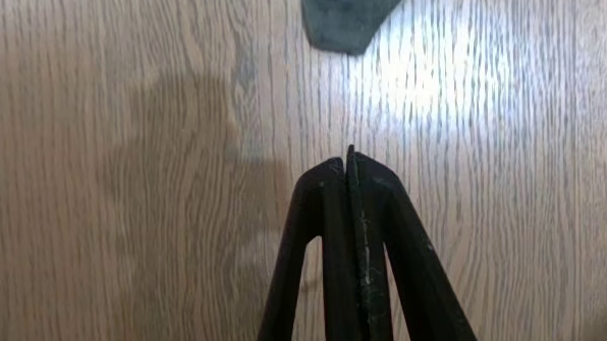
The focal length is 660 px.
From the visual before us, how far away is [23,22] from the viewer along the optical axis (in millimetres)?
526

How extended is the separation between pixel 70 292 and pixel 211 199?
0.147 m

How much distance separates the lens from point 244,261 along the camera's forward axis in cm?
54.5

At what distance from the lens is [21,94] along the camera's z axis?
53.2cm

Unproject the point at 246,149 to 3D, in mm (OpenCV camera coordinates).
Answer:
(-49, -18, 535)

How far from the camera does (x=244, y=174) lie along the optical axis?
53.7 cm

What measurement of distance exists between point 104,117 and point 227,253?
151 millimetres

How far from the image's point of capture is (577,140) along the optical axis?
535 mm

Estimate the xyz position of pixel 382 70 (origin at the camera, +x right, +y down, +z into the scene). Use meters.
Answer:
(0.060, -0.080, 0.529)

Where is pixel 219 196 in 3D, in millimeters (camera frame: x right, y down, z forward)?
(-72, 21, 539)

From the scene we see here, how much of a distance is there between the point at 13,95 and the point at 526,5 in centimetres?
41.8

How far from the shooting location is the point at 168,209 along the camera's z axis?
0.541 metres

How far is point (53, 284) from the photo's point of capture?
549 mm

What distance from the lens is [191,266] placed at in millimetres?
546

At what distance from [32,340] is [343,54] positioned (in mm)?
361

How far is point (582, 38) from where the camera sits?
0.526 metres

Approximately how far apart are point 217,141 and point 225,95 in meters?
0.038

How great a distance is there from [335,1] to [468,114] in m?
0.140
